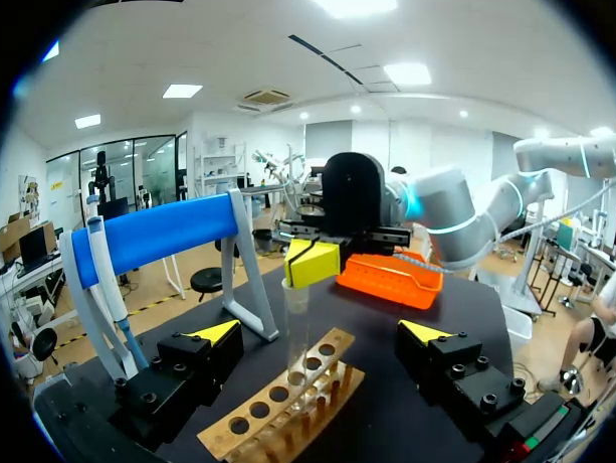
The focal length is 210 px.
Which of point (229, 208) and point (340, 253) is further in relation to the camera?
point (229, 208)

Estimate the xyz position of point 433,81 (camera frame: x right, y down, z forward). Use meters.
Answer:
(1.833, -2.317, 2.193)

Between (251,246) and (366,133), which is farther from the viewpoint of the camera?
(366,133)

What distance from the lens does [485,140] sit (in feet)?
10.905

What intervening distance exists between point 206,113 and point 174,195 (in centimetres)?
242.0

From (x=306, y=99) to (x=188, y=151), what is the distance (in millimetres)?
2811

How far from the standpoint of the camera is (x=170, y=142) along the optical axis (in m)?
4.542

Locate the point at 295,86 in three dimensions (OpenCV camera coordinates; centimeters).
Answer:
(-23.9, -257.2, 313.2)

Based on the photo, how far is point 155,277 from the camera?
2019 millimetres

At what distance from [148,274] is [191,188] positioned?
2703mm

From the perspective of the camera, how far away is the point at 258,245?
272.7 cm

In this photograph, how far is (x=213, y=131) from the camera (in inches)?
164.31

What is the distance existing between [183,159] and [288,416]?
6.150m

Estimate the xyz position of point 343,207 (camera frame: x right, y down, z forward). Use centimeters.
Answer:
(3.8, -2.6, 23.1)

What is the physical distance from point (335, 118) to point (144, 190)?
16.523 ft

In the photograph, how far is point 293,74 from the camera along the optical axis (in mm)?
2645

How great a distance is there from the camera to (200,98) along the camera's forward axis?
3059 mm

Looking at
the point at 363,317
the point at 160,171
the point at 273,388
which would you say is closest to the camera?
the point at 273,388

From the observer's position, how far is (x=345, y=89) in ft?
10.511

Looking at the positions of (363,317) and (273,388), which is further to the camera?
(363,317)

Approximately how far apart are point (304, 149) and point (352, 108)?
7.898 feet

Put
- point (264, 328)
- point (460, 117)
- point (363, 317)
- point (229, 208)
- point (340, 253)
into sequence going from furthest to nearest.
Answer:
point (460, 117), point (363, 317), point (264, 328), point (229, 208), point (340, 253)

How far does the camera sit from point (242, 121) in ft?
15.286
